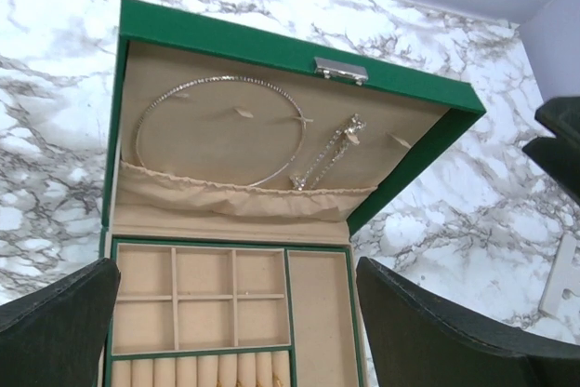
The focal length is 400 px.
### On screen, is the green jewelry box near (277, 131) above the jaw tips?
Yes.

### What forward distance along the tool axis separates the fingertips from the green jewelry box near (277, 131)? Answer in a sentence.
The forward offset of the green jewelry box from the gripper's fingertips along the tool axis is 14.7 cm.

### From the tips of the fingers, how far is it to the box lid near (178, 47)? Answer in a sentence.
The box lid lies roughly 11.3 cm from the fingertips.

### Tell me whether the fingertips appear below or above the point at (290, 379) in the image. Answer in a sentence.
In the image, the fingertips are above the point at (290, 379).

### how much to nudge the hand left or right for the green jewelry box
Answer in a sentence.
The side offset from the fingertips to the green jewelry box works out to 2.4 cm to the right.

